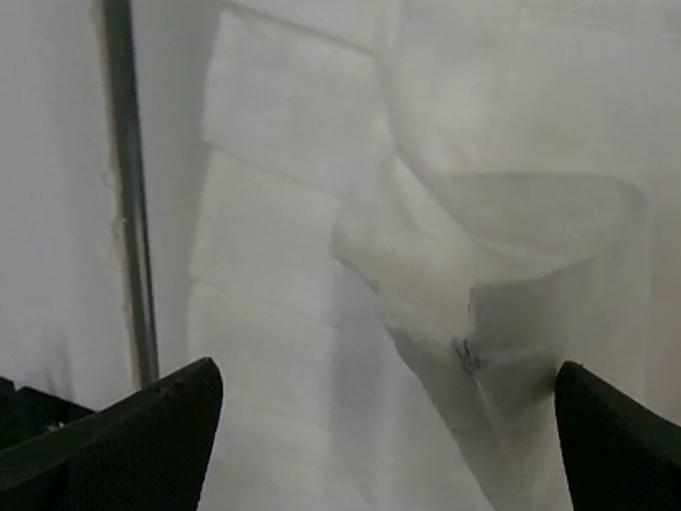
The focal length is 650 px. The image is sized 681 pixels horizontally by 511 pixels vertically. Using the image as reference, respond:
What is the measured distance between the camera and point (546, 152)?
21.2cm

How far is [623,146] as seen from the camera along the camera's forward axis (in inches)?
7.91

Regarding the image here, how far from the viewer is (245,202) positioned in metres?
0.260

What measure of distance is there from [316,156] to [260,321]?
0.076 m

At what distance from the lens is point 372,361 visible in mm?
269

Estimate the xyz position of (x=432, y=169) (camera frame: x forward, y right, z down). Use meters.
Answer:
(0.229, 0.033, -0.030)

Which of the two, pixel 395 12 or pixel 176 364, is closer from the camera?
pixel 395 12

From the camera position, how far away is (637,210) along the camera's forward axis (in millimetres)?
204

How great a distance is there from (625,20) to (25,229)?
278 millimetres

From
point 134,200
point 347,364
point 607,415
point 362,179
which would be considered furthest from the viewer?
point 134,200

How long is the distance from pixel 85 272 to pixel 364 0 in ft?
0.613

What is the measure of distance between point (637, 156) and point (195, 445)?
0.517ft

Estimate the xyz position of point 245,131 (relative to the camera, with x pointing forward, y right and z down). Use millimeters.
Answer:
(248, -34, -46)

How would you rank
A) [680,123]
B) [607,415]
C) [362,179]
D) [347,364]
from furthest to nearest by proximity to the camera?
[347,364] → [362,179] → [680,123] → [607,415]

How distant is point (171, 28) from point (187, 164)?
52 mm

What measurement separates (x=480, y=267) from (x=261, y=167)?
0.300ft

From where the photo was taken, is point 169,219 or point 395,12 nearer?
point 395,12

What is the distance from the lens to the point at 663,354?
217 mm

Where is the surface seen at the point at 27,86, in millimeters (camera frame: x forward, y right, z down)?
(295, -132, -71)

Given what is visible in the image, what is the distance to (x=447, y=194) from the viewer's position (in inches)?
8.97

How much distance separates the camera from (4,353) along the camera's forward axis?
1.209ft

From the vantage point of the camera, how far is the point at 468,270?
0.737 feet

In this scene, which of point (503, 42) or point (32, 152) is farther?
point (32, 152)
